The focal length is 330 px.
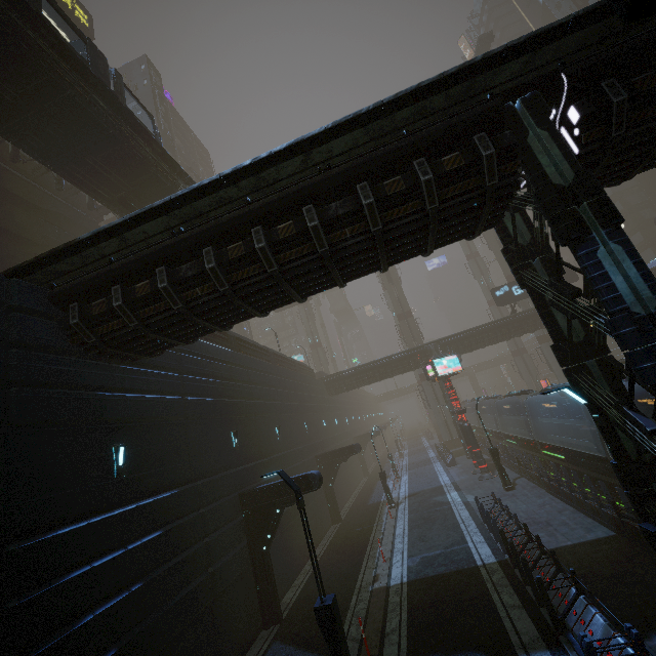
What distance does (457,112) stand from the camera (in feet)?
23.8

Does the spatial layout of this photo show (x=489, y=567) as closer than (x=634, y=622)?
No

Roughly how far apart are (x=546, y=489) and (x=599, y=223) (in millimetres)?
16765

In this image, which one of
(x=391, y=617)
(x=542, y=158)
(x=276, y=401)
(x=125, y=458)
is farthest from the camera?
(x=276, y=401)

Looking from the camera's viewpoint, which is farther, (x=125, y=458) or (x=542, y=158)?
(x=125, y=458)

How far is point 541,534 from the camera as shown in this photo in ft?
44.1

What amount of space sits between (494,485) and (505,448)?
6575mm

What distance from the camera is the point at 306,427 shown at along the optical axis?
2650cm

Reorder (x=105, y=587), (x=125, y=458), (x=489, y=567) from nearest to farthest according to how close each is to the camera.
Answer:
(x=105, y=587) < (x=125, y=458) < (x=489, y=567)

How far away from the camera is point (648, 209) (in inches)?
2037

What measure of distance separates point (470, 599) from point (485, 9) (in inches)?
3921

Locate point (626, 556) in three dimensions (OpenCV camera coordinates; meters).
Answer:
(9.52, 7.26, 10.45)

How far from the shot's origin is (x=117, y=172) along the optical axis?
18.7 m

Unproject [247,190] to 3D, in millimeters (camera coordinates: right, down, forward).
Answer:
(-1941, -3326, 7914)

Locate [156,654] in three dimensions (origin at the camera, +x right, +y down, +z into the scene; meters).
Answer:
(-4.39, 8.35, 8.39)

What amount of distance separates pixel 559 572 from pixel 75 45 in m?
29.5

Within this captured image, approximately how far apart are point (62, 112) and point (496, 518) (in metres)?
27.3

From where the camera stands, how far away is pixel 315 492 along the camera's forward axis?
902 inches

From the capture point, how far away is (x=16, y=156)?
20.1 metres

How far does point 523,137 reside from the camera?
24.1 feet

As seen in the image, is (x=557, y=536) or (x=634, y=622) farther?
(x=557, y=536)

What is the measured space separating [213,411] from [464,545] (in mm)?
12572

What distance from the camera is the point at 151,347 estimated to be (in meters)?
10.2
